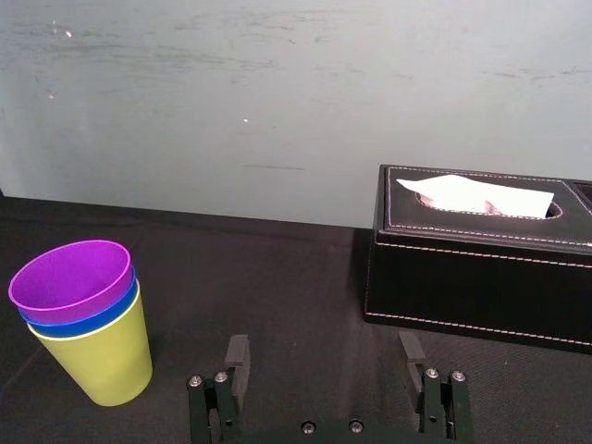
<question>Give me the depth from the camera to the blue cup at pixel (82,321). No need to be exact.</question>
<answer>198 millimetres</answer>
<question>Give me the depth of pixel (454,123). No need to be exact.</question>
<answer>595 millimetres</answer>
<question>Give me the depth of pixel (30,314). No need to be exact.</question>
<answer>194 millimetres</answer>
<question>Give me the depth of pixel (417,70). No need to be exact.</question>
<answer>564 millimetres</answer>
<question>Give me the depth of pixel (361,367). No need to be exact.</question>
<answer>279 millimetres</answer>
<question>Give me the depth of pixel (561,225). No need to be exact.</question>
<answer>271 millimetres</answer>
